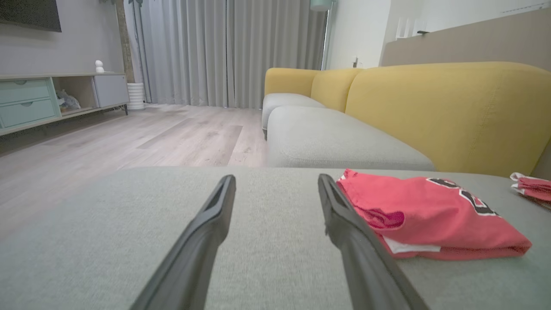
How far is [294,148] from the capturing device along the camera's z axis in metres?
0.704

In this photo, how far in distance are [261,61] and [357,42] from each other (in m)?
1.668

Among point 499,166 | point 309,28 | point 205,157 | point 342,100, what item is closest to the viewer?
point 499,166

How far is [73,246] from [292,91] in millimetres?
2750

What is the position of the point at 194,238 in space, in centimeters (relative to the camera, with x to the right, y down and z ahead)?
(-2.6, 2.4, 6.8)

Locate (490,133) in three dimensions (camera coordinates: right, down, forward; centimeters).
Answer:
(65.0, -9.2, 60.2)

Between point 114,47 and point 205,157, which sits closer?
point 205,157

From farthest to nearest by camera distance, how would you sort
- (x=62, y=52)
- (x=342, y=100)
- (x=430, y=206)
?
(x=62, y=52) → (x=342, y=100) → (x=430, y=206)

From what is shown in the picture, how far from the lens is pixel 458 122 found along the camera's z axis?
671 mm

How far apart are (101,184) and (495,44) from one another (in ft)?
4.752

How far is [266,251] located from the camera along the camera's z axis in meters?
0.239

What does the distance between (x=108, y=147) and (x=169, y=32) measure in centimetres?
252.0

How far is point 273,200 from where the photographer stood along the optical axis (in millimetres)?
331

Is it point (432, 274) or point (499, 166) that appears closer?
point (432, 274)

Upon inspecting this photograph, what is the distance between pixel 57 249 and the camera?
0.230 meters

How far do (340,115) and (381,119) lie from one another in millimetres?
242

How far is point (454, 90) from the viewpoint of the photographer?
2.275ft

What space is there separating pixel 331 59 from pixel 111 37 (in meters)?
2.899

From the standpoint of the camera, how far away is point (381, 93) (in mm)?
1142

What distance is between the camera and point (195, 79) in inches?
134.79

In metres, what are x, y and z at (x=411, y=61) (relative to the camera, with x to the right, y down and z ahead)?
(0.900, -0.677, 1.352)

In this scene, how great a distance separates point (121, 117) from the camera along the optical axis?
2.408 meters

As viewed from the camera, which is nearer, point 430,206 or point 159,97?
point 430,206
